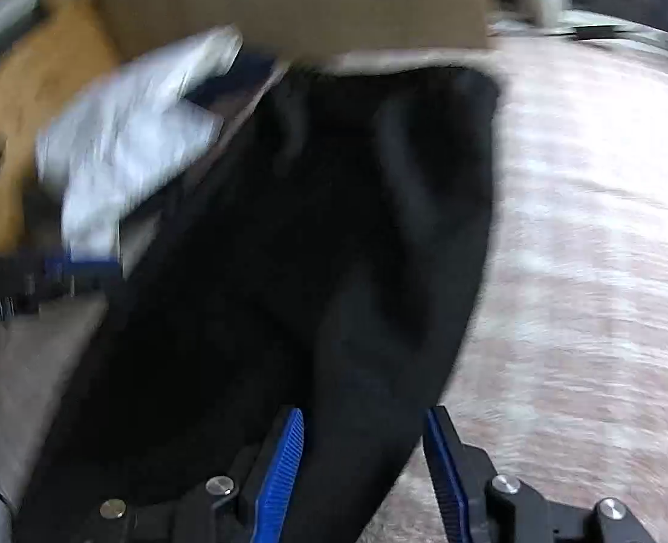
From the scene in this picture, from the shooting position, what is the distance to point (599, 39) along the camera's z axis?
30.4cm

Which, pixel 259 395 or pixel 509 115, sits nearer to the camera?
pixel 259 395

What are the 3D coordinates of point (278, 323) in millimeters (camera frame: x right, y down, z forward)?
(-23, 21, 152)

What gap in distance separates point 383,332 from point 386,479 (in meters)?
0.05

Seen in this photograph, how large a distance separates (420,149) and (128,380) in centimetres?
19.1

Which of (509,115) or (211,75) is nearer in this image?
(509,115)

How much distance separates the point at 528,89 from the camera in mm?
257

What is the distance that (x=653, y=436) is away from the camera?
0.319 feet

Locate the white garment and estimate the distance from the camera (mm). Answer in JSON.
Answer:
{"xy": [130, 156], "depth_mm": 227}

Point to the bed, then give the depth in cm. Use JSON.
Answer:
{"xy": [632, 290], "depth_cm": 13.7}

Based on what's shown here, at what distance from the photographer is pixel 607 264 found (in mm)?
149

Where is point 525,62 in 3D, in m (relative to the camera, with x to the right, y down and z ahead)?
(0.177, -0.211, 0.289)

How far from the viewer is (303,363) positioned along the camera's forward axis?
137 mm

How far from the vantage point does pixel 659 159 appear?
0.18m

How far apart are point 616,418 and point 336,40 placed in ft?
1.34

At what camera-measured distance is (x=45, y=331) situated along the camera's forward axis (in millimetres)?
265

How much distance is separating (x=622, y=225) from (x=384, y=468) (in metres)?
0.17

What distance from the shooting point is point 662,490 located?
0.273ft

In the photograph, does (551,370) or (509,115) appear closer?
(551,370)
